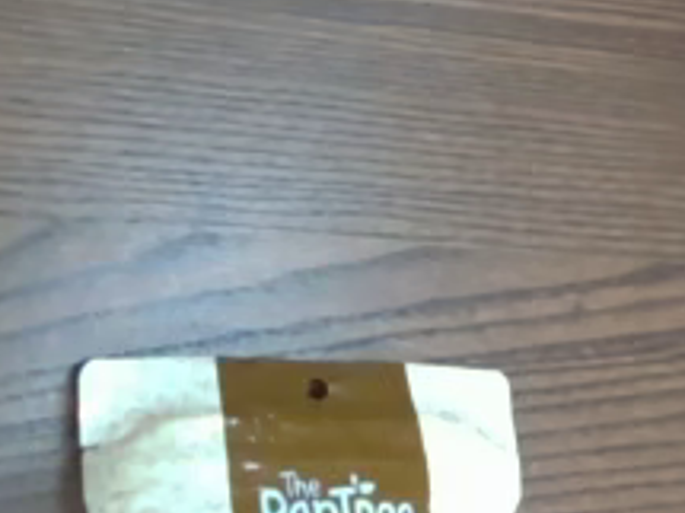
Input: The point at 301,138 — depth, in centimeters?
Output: 36.9 centimeters
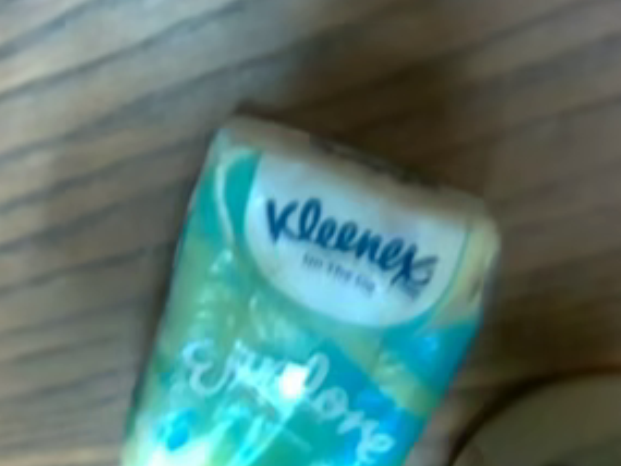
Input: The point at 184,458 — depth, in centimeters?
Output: 13.5 centimeters
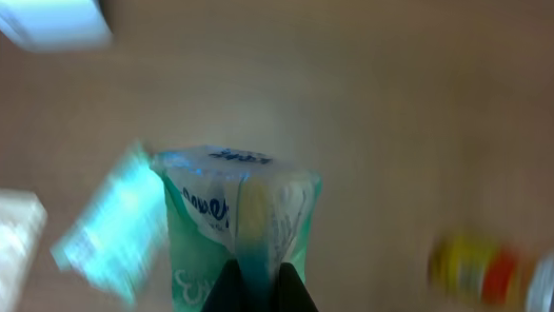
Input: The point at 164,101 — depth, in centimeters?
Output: 34.0 centimeters
